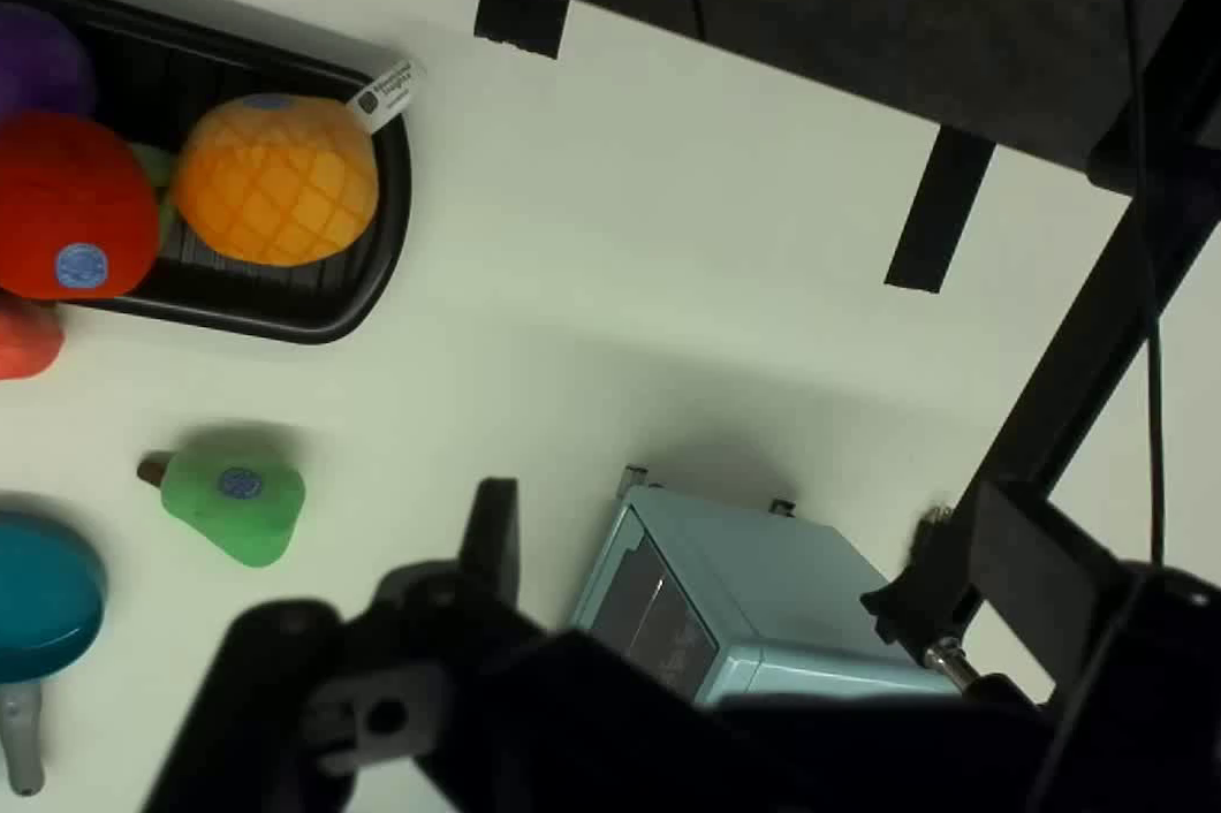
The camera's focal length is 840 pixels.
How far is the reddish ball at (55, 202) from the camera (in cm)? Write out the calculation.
Physical span ≈ 7.9 cm
Edges: (55, 114), (55, 298)
Span in pixels = 298 - 114 = 184 px
Depth = focal length · physical span / span in pixels = 840 · 7.9 / 184 = 36.1 cm
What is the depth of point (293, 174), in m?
0.399
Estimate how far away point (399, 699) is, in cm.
11.4
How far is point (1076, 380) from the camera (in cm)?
35.3
